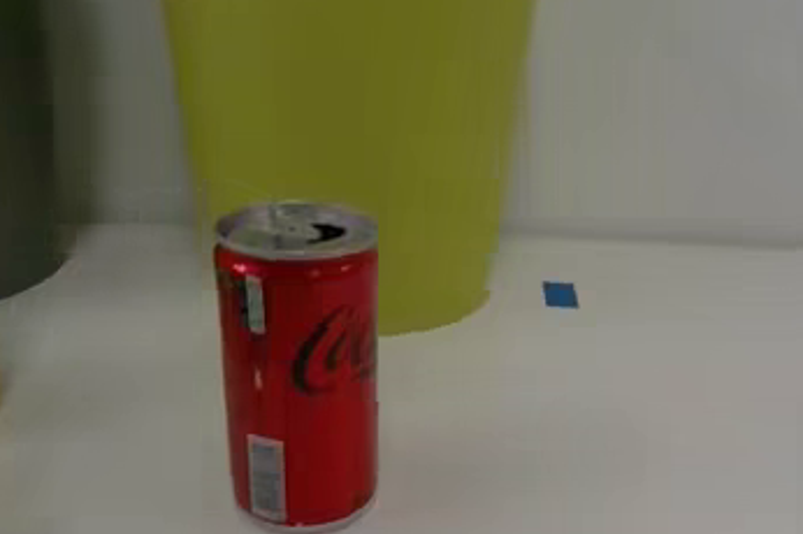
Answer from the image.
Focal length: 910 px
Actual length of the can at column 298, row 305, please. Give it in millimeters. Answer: 113
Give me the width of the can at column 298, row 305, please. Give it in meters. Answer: 0.049
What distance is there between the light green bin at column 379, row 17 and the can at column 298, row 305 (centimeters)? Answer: 17.2
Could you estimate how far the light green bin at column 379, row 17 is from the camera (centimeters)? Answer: 38.4
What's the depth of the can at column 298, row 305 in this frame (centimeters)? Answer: 27.6
